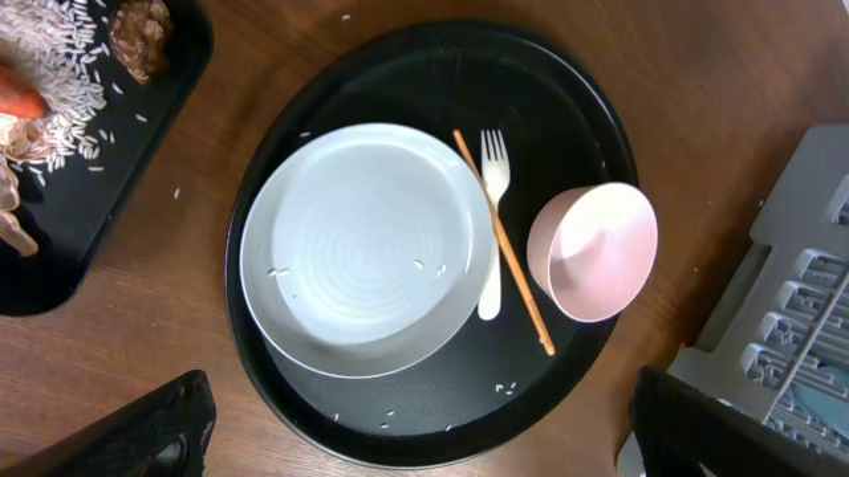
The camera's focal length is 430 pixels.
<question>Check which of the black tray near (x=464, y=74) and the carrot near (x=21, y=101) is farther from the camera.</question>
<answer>black tray</answer>
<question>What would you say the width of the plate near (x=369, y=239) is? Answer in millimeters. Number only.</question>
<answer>188</answer>
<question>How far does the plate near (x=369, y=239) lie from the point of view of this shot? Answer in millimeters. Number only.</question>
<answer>323</answer>
